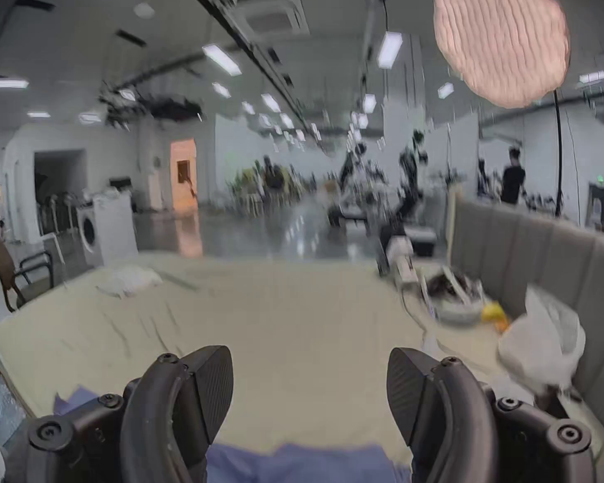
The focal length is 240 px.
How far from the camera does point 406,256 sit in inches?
36.23

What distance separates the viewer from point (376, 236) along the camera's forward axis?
3.723 m

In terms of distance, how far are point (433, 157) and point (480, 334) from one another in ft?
12.652

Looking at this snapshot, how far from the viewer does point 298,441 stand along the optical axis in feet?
1.024

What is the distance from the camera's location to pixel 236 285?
36.40 inches

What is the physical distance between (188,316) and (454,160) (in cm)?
352.0

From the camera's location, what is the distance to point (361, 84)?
6.372m

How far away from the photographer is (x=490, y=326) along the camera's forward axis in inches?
22.00

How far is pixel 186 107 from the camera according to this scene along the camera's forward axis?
5.909 meters

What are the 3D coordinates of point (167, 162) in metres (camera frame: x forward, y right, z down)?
(6.773, -4.493, -2.641)

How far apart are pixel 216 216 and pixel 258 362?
5794mm

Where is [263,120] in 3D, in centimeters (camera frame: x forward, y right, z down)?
(681.8, -124.8, -386.7)

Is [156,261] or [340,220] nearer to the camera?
[156,261]

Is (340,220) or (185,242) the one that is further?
(340,220)

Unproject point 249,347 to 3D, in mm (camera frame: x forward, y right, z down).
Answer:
(568, -141, 276)

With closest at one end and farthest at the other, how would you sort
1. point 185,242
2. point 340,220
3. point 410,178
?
point 410,178, point 185,242, point 340,220

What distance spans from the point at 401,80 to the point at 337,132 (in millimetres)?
2645

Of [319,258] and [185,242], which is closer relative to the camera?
[319,258]

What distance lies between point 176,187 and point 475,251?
8096 millimetres

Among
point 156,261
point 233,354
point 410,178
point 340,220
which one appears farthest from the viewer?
point 340,220

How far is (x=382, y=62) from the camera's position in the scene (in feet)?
12.378

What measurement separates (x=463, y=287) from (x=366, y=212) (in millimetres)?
3553

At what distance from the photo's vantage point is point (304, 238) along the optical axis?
3699mm
